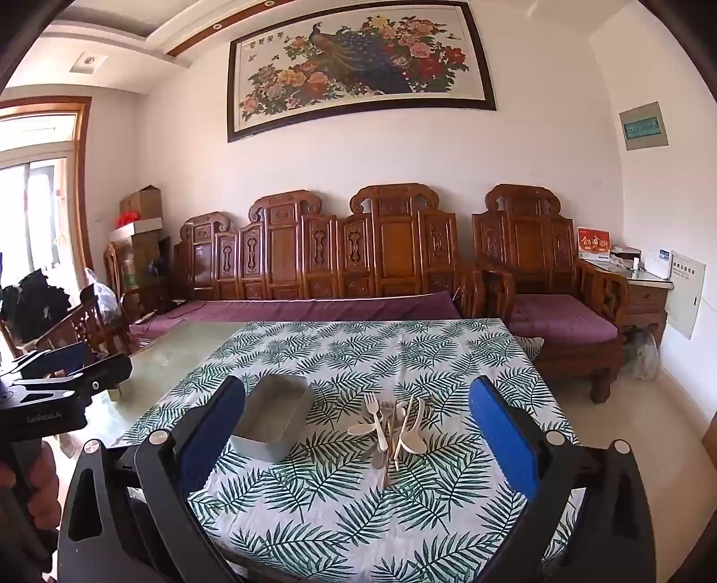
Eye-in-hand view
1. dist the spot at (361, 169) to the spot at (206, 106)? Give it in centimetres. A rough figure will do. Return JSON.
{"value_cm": 143}
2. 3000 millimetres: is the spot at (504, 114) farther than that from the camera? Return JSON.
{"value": false}
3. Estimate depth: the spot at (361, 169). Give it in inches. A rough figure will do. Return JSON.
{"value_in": 60}
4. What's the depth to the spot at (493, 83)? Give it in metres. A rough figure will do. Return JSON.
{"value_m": 1.17}
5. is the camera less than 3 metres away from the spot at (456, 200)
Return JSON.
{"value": true}
